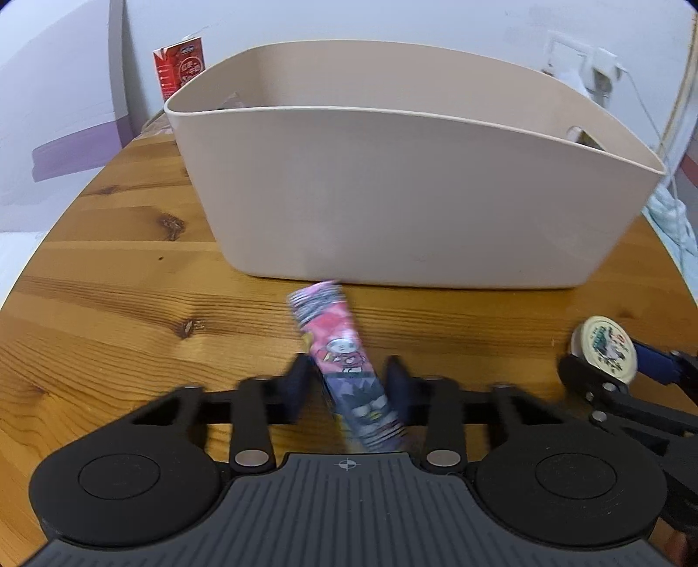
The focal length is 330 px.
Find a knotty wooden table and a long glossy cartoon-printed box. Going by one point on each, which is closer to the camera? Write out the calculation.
Knotty wooden table: pixel (109, 278), depth: about 20.8 cm
Long glossy cartoon-printed box: pixel (346, 366), depth: about 13.7 cm
Compare the depths: 13.7 < 20.8
Closer to the camera: long glossy cartoon-printed box
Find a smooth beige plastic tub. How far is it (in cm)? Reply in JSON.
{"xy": [414, 192], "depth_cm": 13.3}
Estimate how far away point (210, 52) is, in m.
0.45
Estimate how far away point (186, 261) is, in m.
0.22
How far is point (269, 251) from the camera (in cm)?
17.3
